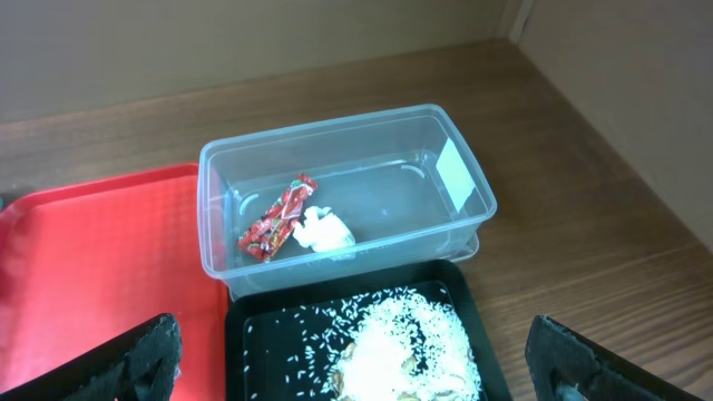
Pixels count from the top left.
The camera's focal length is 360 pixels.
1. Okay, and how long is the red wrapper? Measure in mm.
128 mm
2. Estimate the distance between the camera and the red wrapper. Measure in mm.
456 mm
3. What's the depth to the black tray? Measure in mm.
402 mm
